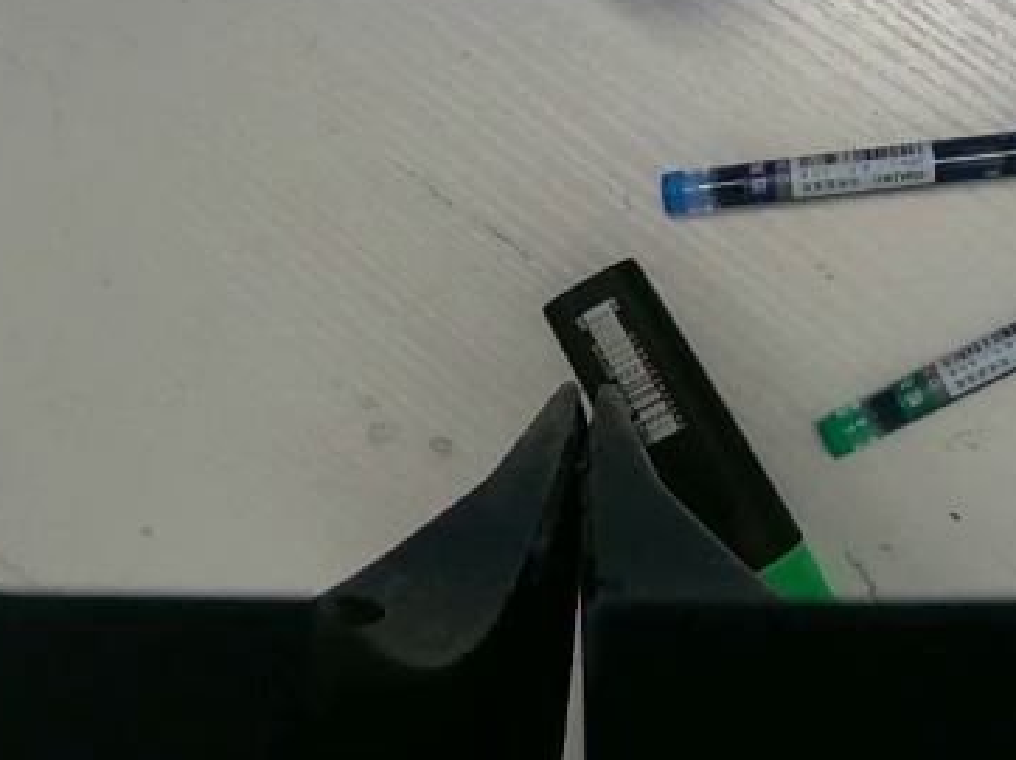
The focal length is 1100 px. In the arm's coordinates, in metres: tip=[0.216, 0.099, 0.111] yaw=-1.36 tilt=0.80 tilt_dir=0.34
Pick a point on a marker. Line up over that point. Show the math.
Marker: at (686, 419)
Where the gripper would land: (661, 326)
Offset right in the picture ≈ 0.006 m
Offset up in the picture ≈ -0.020 m
Picture right, in the arm's axes = (cos(yaw), sin(yaw)) = (cos(-1.36), sin(-1.36)) = (0.209, -0.978)
Picture up, in the arm's axes = (-sin(yaw), cos(yaw)) = (0.978, 0.209)
Move = offset right × picture right + offset up × picture up = 0.006 × (0.209, -0.978) + (-0.020) × (0.978, 0.209) = (-0.018, -0.010) m
Goal = tip + move = (0.216, 0.099) + (-0.018, -0.010) = (0.198, 0.089) m
Distance to move = √((-0.018)² + (-0.010)²) = 0.021 m
Lined up before the move (within 0.02 m)? 0.021 ≥ 0.02, so no
